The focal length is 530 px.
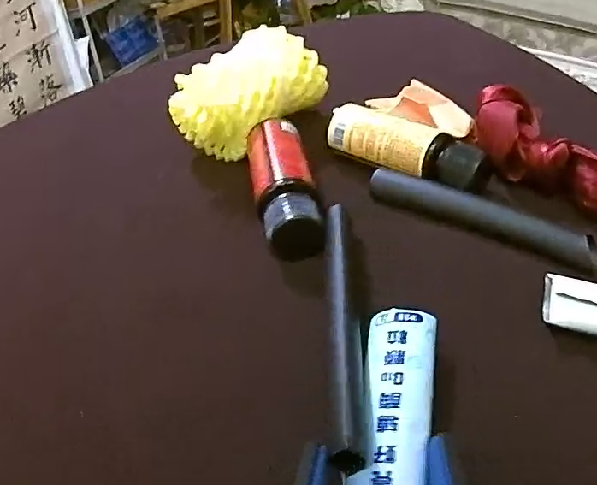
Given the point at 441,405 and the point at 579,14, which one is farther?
the point at 579,14

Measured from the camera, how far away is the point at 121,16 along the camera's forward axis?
145.1cm

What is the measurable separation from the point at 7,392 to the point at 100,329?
0.042 m

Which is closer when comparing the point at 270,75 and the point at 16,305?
the point at 16,305

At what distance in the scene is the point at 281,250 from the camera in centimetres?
18.2

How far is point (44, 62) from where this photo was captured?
1088 mm

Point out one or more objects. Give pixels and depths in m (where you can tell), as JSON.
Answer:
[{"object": "yellow-labelled bottle", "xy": [404, 146], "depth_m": 0.201}, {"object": "yellow foam net", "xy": [246, 90]}, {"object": "red-labelled bottle", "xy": [279, 179], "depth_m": 0.190}, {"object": "thick black tube", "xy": [481, 218], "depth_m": 0.178}, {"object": "thin black tube", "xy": [341, 334], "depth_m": 0.141}]

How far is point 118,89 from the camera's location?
1.191ft

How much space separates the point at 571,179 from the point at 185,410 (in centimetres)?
15.9

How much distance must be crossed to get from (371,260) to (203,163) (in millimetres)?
110

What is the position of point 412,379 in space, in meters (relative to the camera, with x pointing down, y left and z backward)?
(0.034, -0.028, -0.126)

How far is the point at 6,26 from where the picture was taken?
96.7 centimetres

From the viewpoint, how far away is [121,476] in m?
0.129

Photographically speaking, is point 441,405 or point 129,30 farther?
point 129,30

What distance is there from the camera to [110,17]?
143.1 centimetres

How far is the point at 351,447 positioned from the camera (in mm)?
112

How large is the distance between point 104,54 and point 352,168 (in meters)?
1.502

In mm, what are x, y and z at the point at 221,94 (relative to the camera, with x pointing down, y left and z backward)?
(-64, 34, -220)
